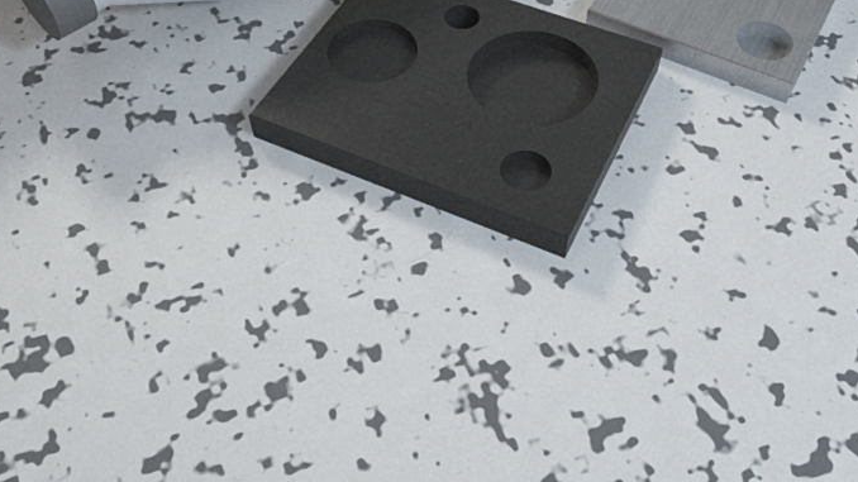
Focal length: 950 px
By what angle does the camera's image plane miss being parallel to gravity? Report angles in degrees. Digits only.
56
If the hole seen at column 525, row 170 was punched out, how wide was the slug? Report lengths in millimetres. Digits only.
15
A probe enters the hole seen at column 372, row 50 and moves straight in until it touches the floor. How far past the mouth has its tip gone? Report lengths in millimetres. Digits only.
4
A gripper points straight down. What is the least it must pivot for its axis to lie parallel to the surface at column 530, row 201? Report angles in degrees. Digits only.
90
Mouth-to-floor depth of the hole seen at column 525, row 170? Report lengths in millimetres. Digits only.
4
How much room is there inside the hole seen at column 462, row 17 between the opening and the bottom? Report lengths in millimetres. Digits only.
7
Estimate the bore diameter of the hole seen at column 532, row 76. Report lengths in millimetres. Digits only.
41
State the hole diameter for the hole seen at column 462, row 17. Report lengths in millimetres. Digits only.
12
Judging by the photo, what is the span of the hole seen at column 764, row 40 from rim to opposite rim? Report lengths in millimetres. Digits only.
18
